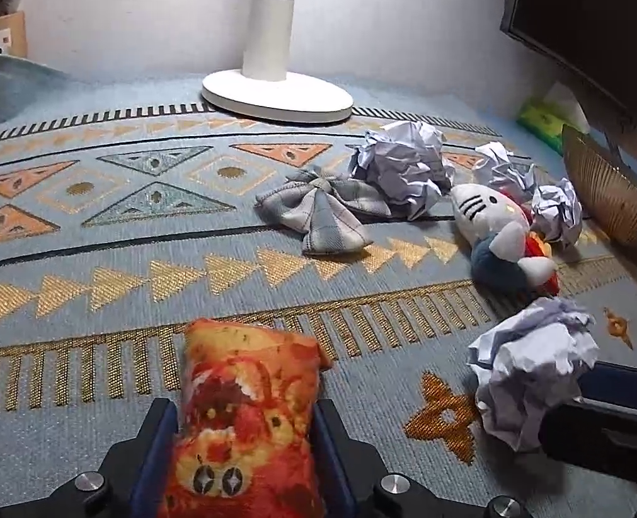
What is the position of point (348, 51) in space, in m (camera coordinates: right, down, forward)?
(0.051, -0.277, 0.467)

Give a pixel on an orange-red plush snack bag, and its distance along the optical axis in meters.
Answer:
(247,444), 0.088 meters

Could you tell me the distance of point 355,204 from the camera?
0.749 ft

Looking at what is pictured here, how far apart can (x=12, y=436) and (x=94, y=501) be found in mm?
66

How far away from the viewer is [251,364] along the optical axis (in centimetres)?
10.6

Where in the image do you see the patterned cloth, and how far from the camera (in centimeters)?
(55, 280), 14.5 centimeters

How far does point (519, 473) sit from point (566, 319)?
63 mm

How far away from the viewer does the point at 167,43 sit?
1.222 feet

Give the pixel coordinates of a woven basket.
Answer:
(634,217)

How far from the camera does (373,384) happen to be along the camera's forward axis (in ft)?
0.468

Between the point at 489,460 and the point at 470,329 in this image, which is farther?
the point at 470,329

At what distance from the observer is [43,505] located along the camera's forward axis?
5.4 cm

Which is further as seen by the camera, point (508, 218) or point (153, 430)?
point (508, 218)

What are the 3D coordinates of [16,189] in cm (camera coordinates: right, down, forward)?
(-19.0, -5.3, 19.1)

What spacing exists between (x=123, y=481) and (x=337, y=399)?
0.276ft

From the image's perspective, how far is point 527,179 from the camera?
294 mm

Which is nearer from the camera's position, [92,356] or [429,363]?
[92,356]

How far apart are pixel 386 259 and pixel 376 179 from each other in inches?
2.39

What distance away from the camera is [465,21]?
0.489m

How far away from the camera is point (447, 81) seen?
552 mm
